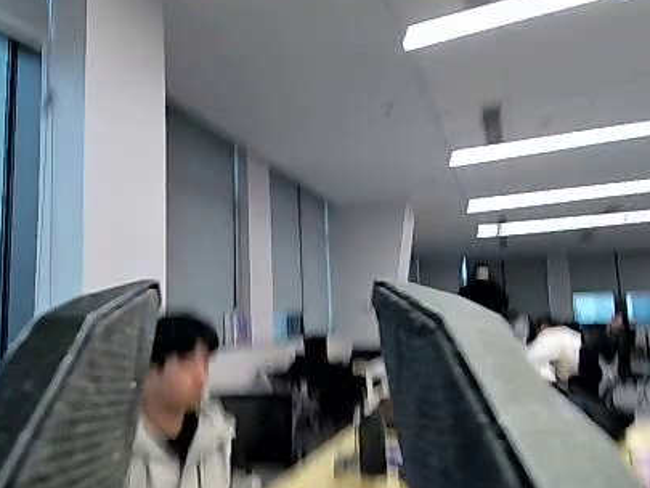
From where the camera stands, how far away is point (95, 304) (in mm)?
76

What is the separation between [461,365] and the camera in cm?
6.7

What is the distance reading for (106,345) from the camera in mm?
72

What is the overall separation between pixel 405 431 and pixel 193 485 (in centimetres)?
124.6

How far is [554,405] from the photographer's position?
0.207ft

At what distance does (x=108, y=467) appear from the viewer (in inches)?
2.83

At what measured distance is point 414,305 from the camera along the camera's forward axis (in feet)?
0.269

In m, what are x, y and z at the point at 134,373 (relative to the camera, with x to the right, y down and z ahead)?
(-0.035, 0.023, 0.084)

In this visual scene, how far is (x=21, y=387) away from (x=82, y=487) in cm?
1.7

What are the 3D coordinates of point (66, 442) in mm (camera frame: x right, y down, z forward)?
(-33, 26, 59)

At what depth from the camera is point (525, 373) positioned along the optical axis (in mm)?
67

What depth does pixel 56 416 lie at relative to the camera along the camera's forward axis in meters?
0.057

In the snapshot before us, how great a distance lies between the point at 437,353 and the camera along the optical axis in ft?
0.234

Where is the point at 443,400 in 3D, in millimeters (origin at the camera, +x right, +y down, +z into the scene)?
(16, 22, 69)
